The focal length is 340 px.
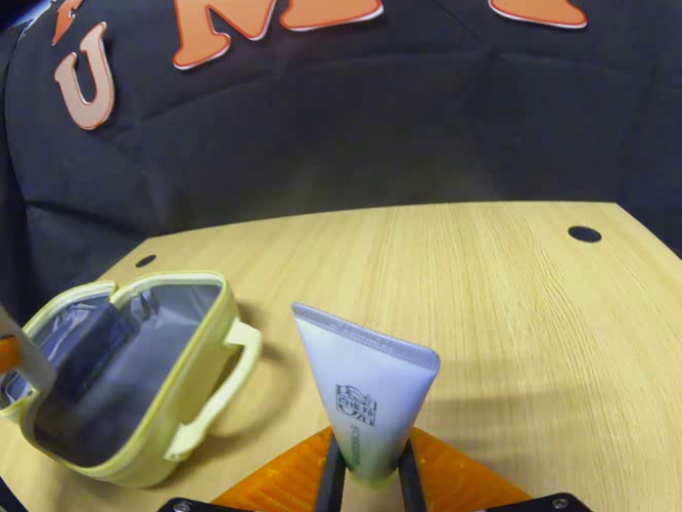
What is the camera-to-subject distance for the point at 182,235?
2.394 feet

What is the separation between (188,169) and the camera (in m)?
0.623

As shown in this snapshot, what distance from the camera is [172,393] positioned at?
205 mm

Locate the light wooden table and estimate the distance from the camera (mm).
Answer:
(526, 342), 260 mm

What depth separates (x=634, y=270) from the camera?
311 millimetres

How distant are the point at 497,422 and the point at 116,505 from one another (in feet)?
1.128

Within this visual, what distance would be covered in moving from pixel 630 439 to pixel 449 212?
454 millimetres

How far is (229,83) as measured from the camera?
0.484 m

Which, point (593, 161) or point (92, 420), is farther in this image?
point (593, 161)

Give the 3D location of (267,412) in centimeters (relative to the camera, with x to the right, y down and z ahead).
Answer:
(-6.3, 14.4, 24.7)

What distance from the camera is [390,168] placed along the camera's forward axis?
561 mm

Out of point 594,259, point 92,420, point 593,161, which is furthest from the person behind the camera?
point 593,161

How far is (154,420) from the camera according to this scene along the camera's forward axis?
181mm

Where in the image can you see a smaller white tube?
(367,388)

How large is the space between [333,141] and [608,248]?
0.461 metres

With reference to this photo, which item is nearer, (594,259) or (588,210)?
(594,259)

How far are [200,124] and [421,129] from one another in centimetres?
38.7

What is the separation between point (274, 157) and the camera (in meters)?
0.581

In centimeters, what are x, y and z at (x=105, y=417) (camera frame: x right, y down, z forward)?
(-26.3, 18.0, 25.8)
